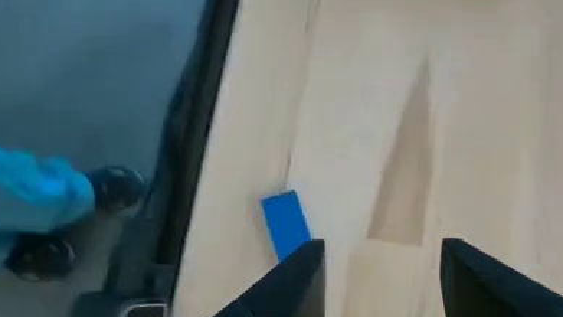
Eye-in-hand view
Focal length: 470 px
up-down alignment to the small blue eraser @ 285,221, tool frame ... Down by 6 centimeters.
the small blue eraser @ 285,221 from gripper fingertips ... 16 centimeters.
